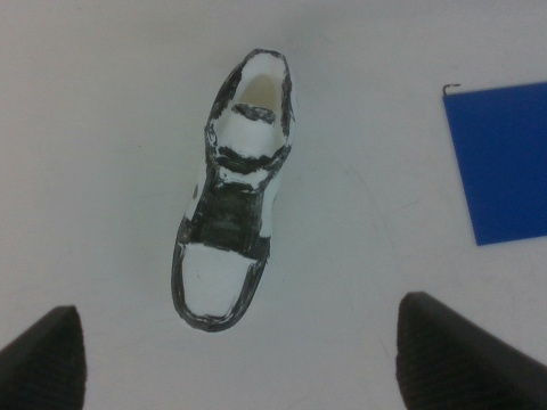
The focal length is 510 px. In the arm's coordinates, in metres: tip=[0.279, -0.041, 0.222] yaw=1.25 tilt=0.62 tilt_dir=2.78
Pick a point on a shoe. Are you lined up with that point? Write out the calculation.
Shoe: at (223, 232)
Spot straight below the gripper: (233, 332)
Offset right in the picture ≈ -0.003 m
Offset up in the picture ≈ 0.052 m
Picture right, in the arm's axes = (cos(yaw), sin(yaw)) = (cos(1.25), sin(1.25)) = (0.315, 0.949)
Picture up, in the arm's axes = (-sin(yaw), cos(yaw)) = (-0.949, 0.315)
Move = offset right × picture right + offset up × picture up = -0.003 × (0.315, 0.949) + 0.052 × (-0.949, 0.315) = (-0.050, 0.014) m
Goal = tip + move = (0.279, -0.041) + (-0.050, 0.014) = (0.229, -0.027) m
Length of the move = √((-0.050)² + 0.014²) = 0.052 m
Lined up (within 0.02 m)? 0.052 ≥ 0.02, so no
